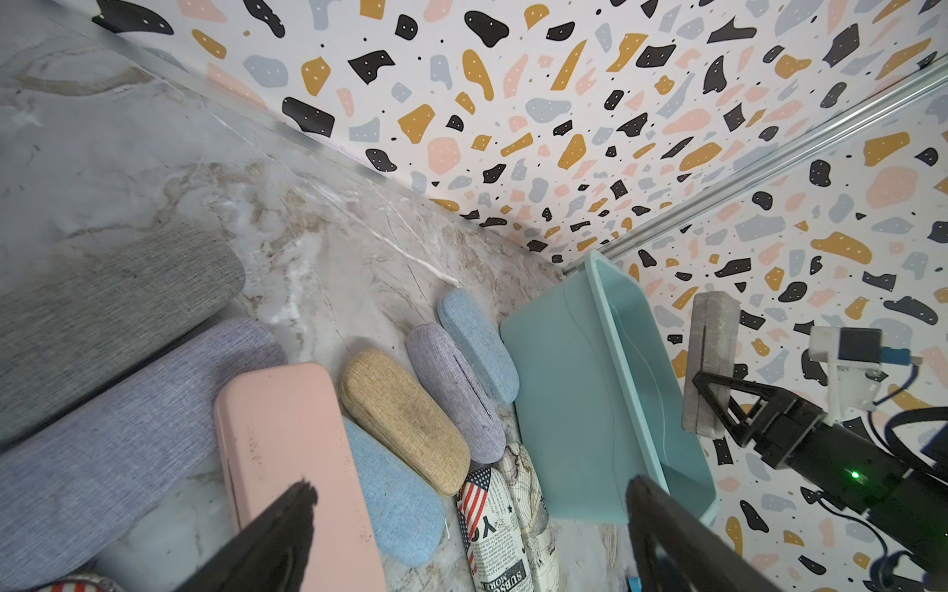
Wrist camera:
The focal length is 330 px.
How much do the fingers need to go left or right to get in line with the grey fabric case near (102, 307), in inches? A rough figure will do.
8 inches left, approximately.
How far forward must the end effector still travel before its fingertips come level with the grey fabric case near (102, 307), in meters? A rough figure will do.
0.10 meters more.
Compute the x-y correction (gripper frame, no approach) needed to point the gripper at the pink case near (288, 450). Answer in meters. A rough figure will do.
Shift 0.11 meters left and 0.08 meters down.
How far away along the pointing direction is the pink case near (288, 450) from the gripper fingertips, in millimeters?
The pink case near (288, 450) is 84 millimeters ahead.
